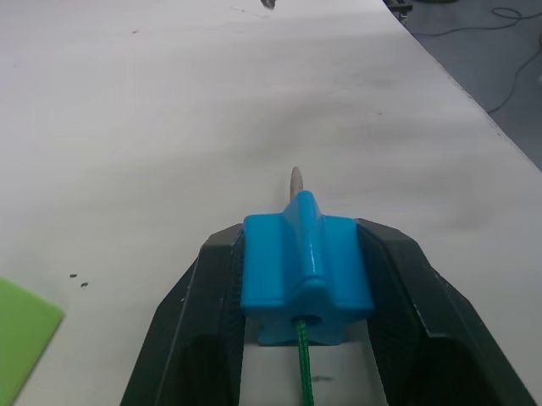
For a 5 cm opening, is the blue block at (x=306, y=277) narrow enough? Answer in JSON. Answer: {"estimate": true}
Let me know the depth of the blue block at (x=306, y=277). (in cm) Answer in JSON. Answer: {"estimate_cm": 7.0}
